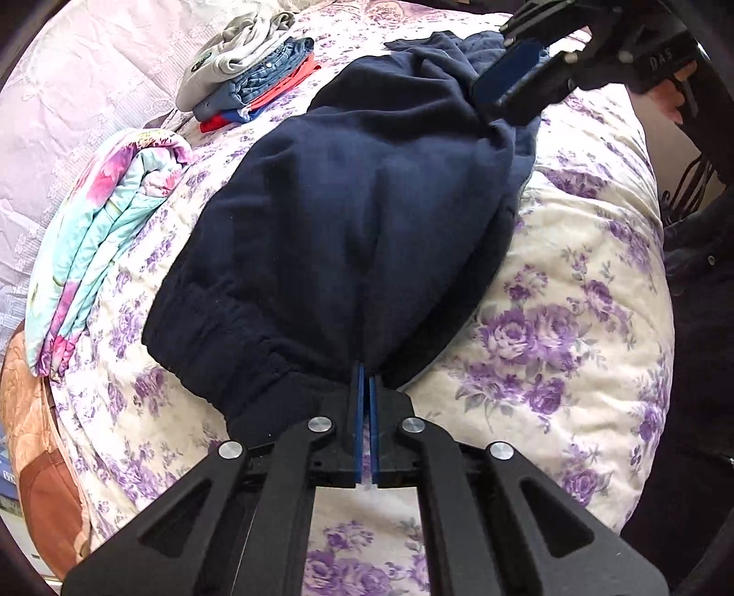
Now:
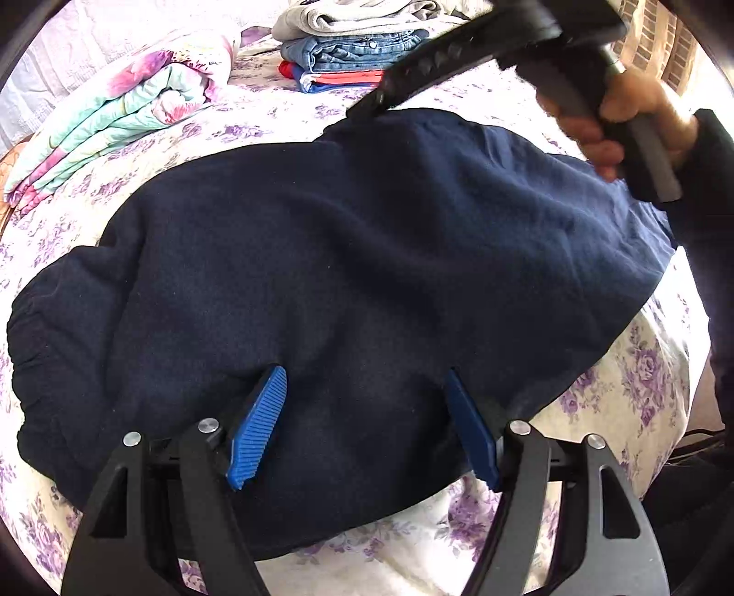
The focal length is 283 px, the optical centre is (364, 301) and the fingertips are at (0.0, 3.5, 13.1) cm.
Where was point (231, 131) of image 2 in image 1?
[237, 154]
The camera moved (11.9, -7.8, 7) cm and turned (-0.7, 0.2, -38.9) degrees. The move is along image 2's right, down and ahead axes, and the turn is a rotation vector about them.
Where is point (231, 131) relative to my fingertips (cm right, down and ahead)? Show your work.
Same point in image 1: (237, 154)
Lens distortion: too large to triangulate
Depth by eye ~ 21.5 cm
Right of the camera ~ -12.8 cm
Down from the camera ~ -16.4 cm
From the fingertips = (right, down, depth) - fingertips = (-12.8, -16.4, 21.5) - (0.0, 3.5, 13.1) = (-12.8, -19.9, 8.4) cm
Between the fingers? no
